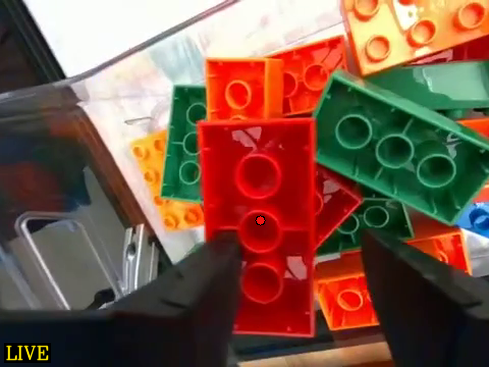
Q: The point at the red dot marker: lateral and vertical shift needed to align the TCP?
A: Left 0.015 m and up 0.013 m
